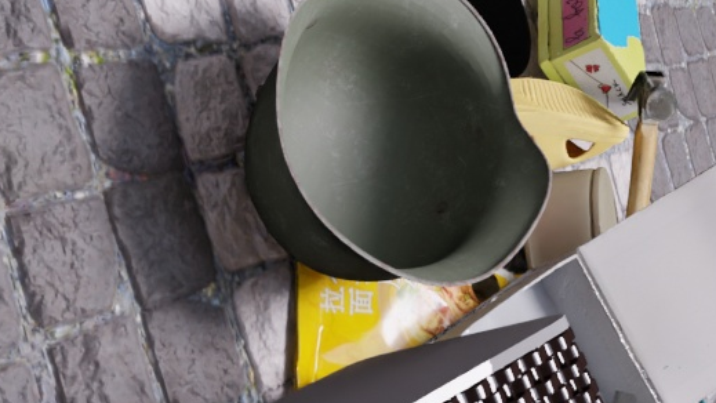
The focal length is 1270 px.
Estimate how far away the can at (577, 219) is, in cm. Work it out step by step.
Endpoints: (523, 253), (615, 192)
Real size ~ 10.8 cm
Apparent size = sqrt((615 - 523)**2 + (253 - 192)**2) = 110 px
Depth = focal length * real size / apparent size = 1270 * 10.8 / 110 = 124.7 cm
